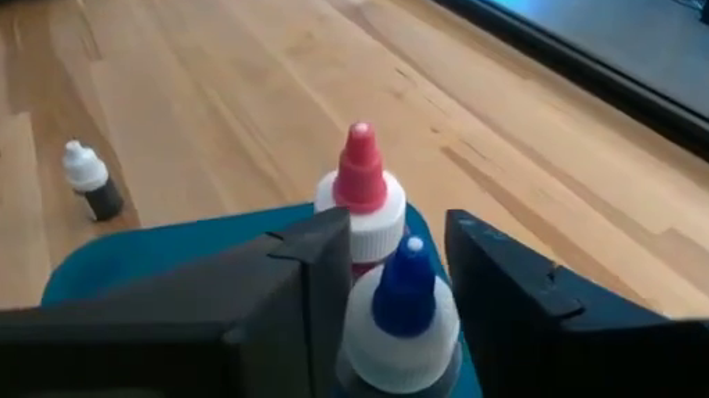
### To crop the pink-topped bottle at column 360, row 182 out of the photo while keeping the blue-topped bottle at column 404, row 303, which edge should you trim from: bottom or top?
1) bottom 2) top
2

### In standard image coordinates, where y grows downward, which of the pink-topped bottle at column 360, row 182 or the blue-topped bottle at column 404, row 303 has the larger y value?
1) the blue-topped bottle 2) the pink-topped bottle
1

